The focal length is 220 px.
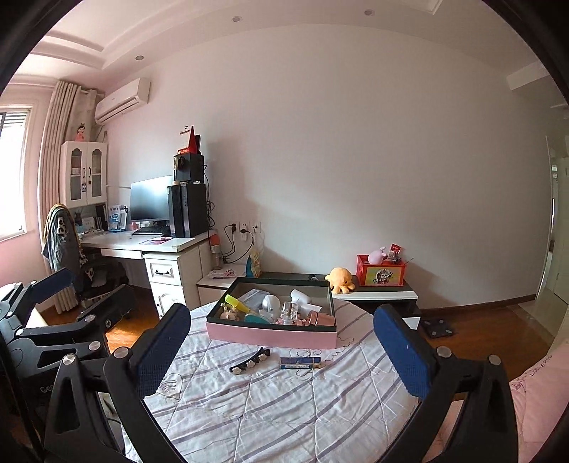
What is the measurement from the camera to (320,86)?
1349mm

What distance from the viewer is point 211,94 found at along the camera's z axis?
1.482 metres

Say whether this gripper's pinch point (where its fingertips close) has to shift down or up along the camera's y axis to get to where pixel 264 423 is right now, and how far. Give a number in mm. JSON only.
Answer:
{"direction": "down", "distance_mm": 228}

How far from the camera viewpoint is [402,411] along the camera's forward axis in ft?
0.751

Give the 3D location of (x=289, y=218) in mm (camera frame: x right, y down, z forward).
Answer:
(67, -184, 1606)

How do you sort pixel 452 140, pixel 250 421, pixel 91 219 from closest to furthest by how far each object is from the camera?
pixel 250 421
pixel 452 140
pixel 91 219

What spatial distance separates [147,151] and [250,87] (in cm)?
112.7

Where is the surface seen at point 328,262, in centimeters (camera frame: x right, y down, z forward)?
(36.6, 13.8, 162.5)

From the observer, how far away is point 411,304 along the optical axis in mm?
1206

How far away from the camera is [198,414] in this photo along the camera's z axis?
0.807ft

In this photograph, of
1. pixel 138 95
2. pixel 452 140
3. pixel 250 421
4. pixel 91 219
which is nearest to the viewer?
pixel 250 421

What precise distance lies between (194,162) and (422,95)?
74.70 inches

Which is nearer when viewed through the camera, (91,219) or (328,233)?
(328,233)

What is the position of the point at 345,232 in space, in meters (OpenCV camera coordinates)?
(0.475, -0.085, 1.559)

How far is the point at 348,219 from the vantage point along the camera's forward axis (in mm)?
1536

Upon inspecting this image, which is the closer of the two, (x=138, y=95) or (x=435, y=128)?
(x=435, y=128)

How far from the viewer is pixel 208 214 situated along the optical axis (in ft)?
5.568

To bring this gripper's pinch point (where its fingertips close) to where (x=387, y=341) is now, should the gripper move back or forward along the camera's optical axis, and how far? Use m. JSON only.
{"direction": "back", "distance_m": 0.040}

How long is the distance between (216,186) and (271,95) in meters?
0.851

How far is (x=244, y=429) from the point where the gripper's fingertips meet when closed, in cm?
25.7

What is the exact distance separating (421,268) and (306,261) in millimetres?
957

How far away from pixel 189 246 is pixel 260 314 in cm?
101.8

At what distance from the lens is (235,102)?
1.472 metres

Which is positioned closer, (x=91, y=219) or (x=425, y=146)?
(x=425, y=146)

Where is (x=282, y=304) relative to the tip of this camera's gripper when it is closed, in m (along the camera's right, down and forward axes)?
(0.007, 0.133, 0.474)

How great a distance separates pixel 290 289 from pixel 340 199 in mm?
1059

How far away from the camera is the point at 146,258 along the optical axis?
4.095ft
